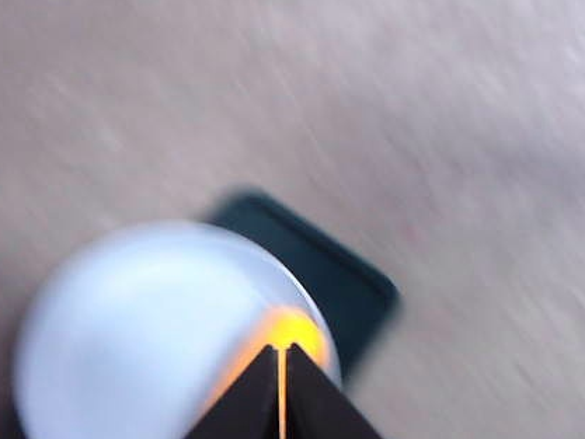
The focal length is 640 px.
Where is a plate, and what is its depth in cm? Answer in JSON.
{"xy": [129, 334], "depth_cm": 46.3}
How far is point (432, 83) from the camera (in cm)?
67.3
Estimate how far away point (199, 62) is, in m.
0.66
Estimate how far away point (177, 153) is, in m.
0.58
